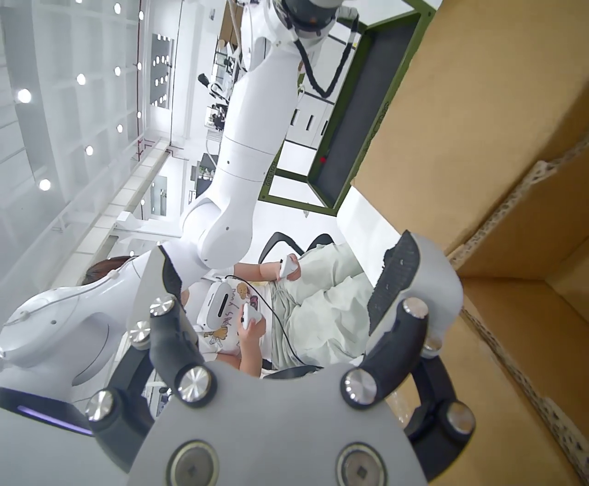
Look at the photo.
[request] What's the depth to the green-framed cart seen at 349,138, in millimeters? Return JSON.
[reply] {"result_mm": 874}
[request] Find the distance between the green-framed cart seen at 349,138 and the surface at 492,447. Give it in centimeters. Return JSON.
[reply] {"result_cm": 93.5}
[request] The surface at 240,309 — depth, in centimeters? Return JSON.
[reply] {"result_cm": 75.7}
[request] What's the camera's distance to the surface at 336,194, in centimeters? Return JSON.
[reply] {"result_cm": 85.3}
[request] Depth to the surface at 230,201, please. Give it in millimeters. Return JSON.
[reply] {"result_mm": 321}
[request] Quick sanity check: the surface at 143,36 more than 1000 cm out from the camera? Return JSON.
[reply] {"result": false}
